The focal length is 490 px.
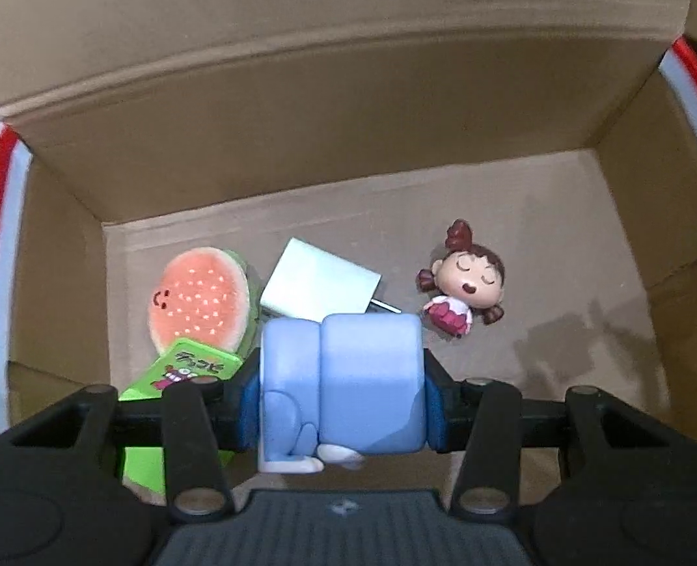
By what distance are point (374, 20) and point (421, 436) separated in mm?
132

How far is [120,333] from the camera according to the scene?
0.750ft

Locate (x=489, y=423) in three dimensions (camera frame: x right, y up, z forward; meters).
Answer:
(0.026, -0.026, 0.084)

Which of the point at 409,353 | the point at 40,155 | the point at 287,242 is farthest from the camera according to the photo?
the point at 287,242

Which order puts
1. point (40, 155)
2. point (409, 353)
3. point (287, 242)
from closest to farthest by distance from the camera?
point (409, 353), point (40, 155), point (287, 242)

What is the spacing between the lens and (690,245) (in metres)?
0.188

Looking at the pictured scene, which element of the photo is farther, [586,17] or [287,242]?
[287,242]

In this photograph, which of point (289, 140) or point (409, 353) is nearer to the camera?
point (409, 353)

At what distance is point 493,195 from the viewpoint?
0.248 m

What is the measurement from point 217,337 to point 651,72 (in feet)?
0.779

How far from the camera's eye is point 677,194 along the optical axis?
189 mm

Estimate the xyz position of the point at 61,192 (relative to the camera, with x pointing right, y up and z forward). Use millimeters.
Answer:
(-136, 41, 197)

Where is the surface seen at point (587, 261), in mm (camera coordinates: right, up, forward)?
(130, 10, 239)

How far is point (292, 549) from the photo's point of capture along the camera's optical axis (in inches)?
2.14

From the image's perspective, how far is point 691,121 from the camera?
0.166m

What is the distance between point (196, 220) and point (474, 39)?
0.166 m

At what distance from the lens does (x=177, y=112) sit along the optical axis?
0.559 feet

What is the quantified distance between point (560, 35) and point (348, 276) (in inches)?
5.44

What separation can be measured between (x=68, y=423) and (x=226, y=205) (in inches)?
7.11

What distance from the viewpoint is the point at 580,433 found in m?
0.077

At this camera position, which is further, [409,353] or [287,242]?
[287,242]

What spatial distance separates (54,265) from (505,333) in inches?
8.52

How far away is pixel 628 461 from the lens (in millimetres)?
66
